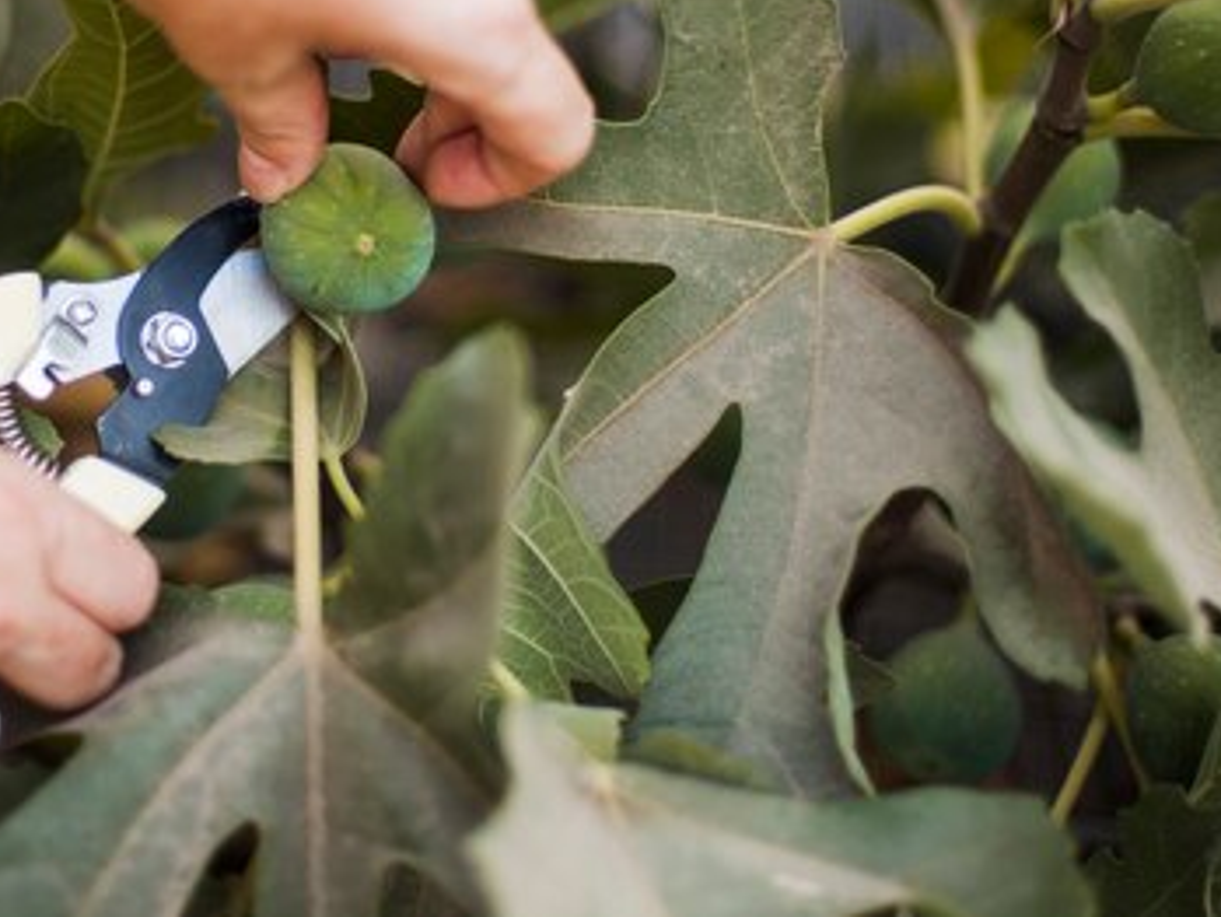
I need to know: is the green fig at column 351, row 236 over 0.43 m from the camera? yes
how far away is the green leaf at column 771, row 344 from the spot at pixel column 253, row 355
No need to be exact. roughly 0.13 m
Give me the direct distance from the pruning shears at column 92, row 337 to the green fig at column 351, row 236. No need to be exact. They're about 0.06 m apart.
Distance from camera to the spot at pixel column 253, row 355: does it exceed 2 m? no
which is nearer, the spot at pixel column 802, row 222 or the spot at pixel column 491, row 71 The spot at pixel column 491, row 71, by the look of it.
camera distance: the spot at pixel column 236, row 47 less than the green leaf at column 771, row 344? yes
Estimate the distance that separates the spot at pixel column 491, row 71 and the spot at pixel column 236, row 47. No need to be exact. They're about 0.05 m apart.
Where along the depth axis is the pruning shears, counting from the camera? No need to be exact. It's roughly 0.75 m from the lens.
